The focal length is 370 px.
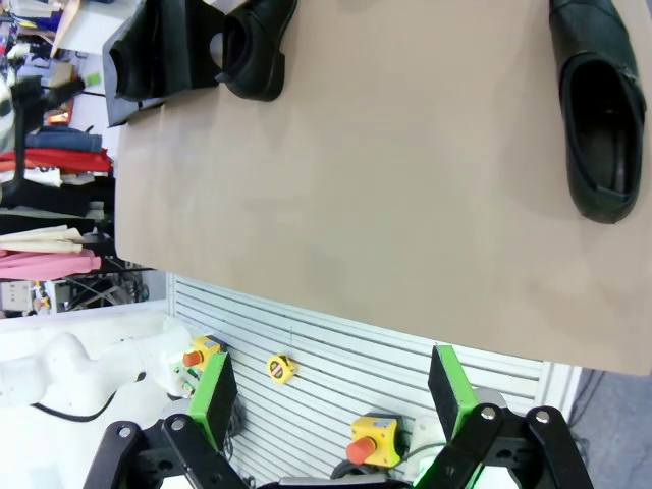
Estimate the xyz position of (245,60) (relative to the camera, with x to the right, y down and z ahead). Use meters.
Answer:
(-0.113, -0.263, 0.459)

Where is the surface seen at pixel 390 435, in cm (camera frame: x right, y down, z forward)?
(10.5, 30.3, 54.7)

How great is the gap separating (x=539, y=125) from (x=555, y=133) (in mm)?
19

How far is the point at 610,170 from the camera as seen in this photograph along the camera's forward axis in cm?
25.5

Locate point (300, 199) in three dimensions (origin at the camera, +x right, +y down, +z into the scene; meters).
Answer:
(-0.038, -0.073, 0.522)

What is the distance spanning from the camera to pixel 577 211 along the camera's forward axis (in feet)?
0.995

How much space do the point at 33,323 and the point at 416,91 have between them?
2029mm

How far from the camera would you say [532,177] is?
1.083 feet

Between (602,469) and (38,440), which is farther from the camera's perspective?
(38,440)

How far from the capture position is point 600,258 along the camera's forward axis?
291 millimetres

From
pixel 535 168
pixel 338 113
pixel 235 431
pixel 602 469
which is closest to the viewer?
pixel 535 168

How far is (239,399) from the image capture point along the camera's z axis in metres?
0.870

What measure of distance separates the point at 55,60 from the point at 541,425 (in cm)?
744.3

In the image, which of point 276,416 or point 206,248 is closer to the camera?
point 206,248

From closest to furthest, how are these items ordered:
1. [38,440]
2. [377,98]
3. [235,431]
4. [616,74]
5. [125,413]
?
[616,74] → [377,98] → [235,431] → [38,440] → [125,413]

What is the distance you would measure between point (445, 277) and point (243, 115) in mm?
421

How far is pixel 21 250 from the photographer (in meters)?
1.334

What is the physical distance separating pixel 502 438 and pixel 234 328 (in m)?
0.830

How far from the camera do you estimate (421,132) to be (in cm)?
40.3

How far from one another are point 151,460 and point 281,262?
1.530ft

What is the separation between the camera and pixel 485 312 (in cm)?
37.1

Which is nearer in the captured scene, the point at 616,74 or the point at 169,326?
the point at 616,74

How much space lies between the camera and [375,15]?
423 mm
